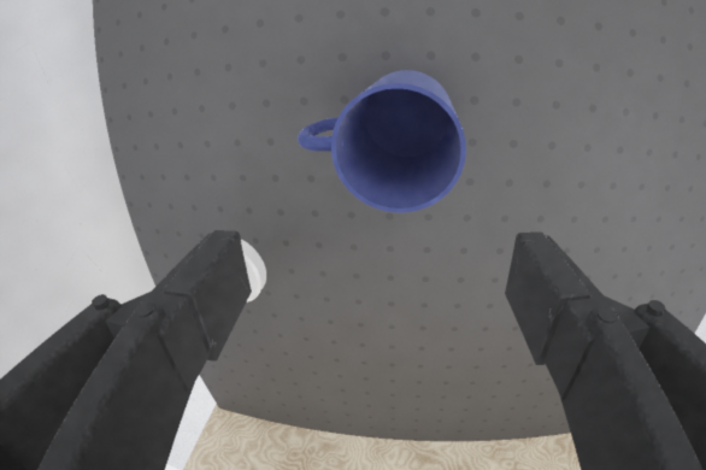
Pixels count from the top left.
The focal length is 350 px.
end effector to the spot at pixel (481,119) axial - 213 mm
TCP correction for the spot at pixel (481,119) - 86 mm to the right and 11 mm up
distance, fingertips to the mug - 219 mm
the spot at pixel (358,250) left-right relation to gripper - left
shift to point the gripper at the spot at pixel (659,109) - 273 mm to the right and 39 mm up
the spot at pixel (659,109) along-axis offset from the gripper tips - 192 mm
